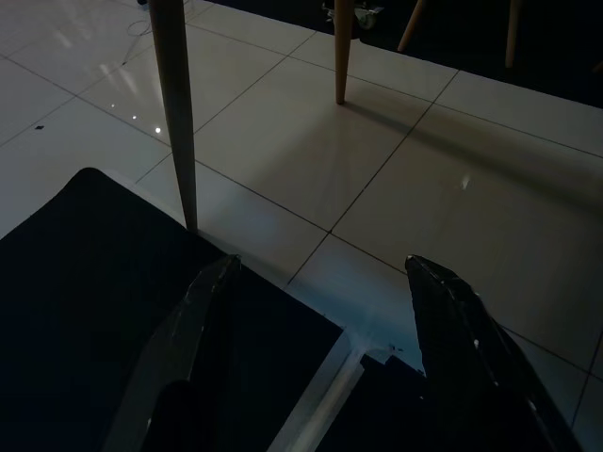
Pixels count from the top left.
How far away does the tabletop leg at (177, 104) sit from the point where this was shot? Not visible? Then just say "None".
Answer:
56.1 cm
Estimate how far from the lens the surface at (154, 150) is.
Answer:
116.6 cm
